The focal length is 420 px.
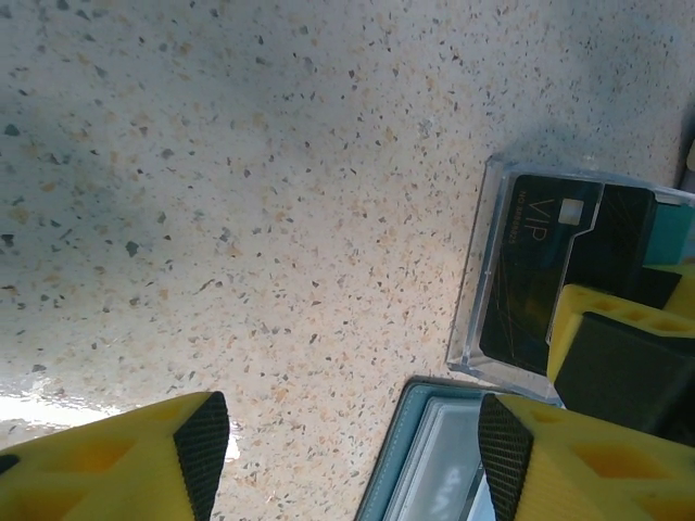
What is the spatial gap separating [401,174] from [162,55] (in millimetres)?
93

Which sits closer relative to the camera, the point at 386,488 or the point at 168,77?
the point at 168,77

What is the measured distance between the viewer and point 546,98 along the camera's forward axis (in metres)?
0.211

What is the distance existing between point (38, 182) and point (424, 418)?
0.176 m

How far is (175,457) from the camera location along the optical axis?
2.67 inches

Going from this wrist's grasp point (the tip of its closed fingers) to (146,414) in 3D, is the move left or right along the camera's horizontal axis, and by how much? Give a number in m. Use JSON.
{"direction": "left", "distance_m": 0.038}

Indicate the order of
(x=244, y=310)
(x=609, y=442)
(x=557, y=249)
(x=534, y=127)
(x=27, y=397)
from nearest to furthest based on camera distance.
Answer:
1. (x=609, y=442)
2. (x=27, y=397)
3. (x=244, y=310)
4. (x=557, y=249)
5. (x=534, y=127)

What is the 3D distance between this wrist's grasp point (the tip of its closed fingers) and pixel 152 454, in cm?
4.3

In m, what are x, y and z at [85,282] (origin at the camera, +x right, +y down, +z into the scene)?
(-0.072, 0.006, 0.116)

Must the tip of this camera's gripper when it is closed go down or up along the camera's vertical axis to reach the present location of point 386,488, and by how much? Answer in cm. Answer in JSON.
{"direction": "down", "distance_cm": 7.6}

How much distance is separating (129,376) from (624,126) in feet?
0.980

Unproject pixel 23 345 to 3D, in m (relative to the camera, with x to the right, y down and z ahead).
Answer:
(-0.086, 0.023, 0.111)

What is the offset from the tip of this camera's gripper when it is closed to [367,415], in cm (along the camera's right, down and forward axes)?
(0.8, 3.6, 9.7)

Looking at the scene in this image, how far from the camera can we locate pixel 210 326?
0.455ft

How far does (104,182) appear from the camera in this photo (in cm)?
11.3

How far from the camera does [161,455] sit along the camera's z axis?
0.210ft

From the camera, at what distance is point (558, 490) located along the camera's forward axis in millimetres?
60

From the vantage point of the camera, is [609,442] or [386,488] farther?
[386,488]

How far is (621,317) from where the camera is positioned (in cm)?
14.6

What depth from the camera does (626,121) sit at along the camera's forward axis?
0.854ft

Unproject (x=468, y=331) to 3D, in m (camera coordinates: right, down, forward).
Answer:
(0.062, 0.037, 0.218)

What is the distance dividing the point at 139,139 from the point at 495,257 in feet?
0.532

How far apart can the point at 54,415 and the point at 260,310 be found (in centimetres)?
6.6

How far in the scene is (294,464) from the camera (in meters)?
0.173

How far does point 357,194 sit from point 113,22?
91 mm

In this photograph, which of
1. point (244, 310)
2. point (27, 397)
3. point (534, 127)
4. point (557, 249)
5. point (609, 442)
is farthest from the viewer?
point (534, 127)
